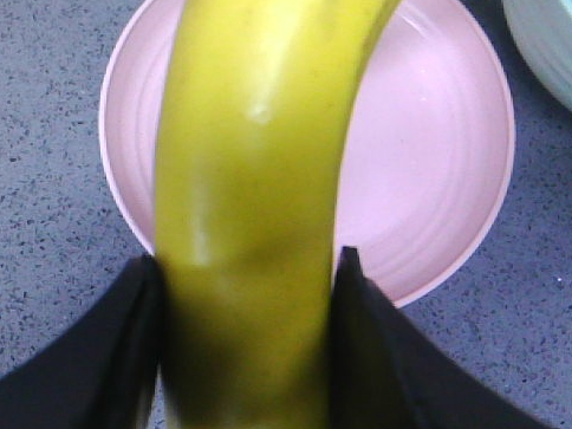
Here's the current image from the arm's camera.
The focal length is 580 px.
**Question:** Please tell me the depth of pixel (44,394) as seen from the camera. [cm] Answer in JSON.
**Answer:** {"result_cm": 7.2}

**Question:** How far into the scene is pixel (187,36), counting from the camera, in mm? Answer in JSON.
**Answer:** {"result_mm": 106}

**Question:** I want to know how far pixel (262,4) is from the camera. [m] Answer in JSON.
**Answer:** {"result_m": 0.100}

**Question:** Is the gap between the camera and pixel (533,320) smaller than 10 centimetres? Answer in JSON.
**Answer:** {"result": false}

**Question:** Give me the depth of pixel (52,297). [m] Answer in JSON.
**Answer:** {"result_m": 0.274}

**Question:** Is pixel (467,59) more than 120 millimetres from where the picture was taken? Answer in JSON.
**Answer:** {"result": true}

